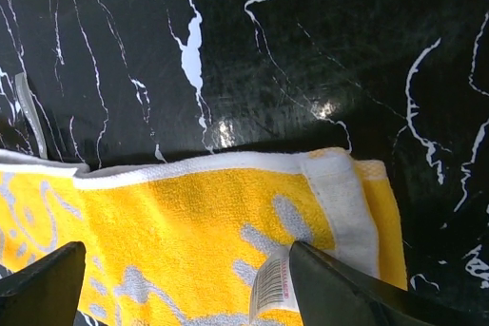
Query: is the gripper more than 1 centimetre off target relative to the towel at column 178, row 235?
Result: Yes
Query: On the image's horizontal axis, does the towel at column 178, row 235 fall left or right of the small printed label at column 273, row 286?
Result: Left
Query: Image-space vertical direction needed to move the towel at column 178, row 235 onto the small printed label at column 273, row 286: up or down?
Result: Down
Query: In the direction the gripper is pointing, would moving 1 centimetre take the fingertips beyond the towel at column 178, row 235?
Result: No
